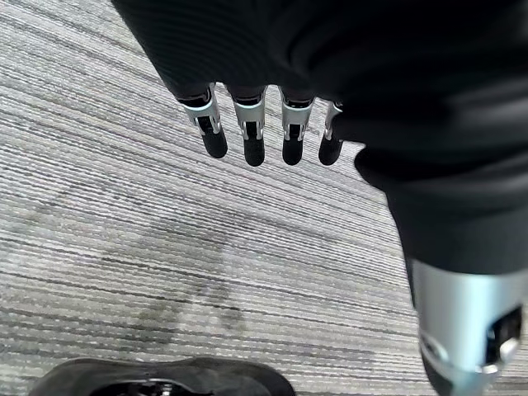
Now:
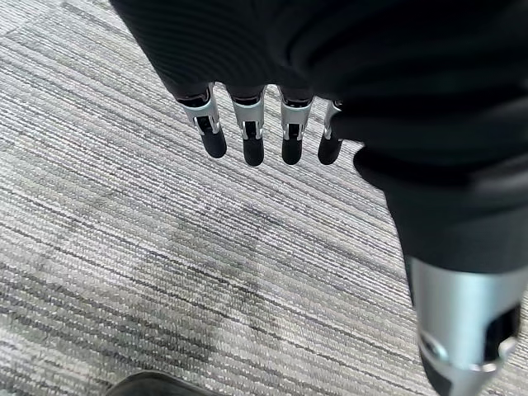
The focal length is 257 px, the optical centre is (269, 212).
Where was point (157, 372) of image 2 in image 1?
[83, 358]
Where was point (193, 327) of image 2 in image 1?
[116, 312]
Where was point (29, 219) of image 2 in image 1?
out of view
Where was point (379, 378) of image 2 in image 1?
[297, 318]
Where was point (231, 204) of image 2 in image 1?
[142, 188]
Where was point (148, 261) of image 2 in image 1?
[56, 259]
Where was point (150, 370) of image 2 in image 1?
[76, 358]
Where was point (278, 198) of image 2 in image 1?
[192, 176]
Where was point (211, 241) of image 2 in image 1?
[124, 228]
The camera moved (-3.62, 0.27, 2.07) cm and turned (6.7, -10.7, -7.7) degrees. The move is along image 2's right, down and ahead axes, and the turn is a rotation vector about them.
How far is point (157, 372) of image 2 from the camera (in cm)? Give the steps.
Match in image 1: (83, 358)
Lens distortion: small
Without the rotation = (83, 358) rotated by (-6.7, 10.7, 7.7) degrees = (121, 358)
Parallax in x = 121 - 157 = -36 px
Pixels from centre = 121 - 269 = -148 px
Depth = (focal length × move right - pixels from centre × move ahead) / parallax = (257 × (-3.62) - (-148) × 2.07) / (-36) = (-930.34 - (-306.36)) / (-36) = -623.98 / (-36) = 17.3 cm
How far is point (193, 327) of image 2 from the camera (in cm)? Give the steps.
Match in image 1: (116, 312)
Lens distortion: small
Without the rotation = (116, 312) rotated by (-6.7, 10.7, 7.7) degrees = (157, 319)
Parallax in x = 157 - 193 = -36 px
Pixels from centre = 157 - 269 = -112 px
Depth = (focal length × move right - pixels from centre × move ahead) / parallax = (257 × (-3.62) - (-112) × 2.07) / (-36) = (-930.34 - (-231.84)) / (-36) = -698.5 / (-36) = 19.4 cm
